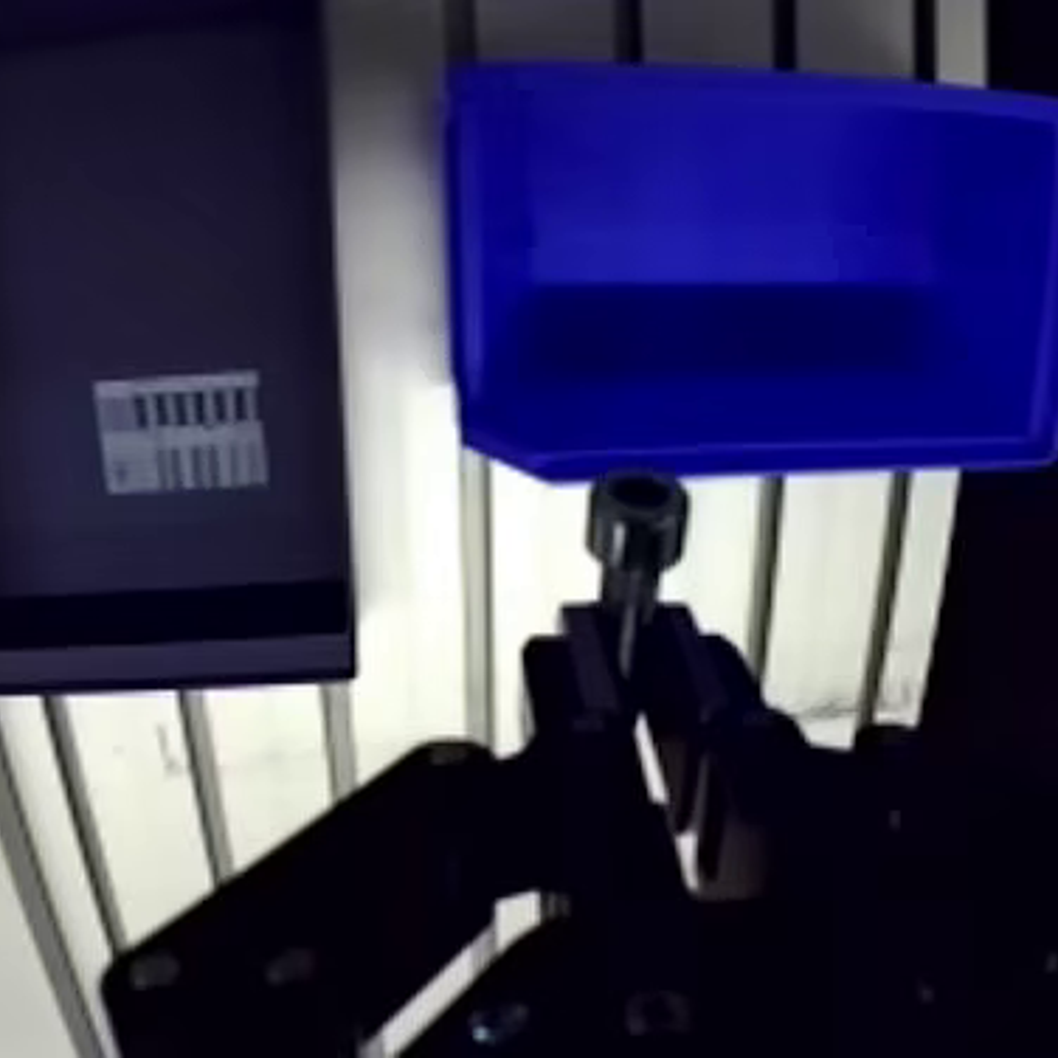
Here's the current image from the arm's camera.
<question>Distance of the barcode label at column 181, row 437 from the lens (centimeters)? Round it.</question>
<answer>32 cm</answer>
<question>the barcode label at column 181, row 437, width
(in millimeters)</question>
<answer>36 mm</answer>
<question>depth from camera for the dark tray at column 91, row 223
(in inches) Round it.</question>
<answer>12 in</answer>
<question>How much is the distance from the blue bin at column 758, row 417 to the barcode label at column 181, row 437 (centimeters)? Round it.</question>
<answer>17 cm</answer>
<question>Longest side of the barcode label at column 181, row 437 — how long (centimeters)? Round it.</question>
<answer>5 cm</answer>
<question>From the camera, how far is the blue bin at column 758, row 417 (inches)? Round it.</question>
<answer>11 in</answer>
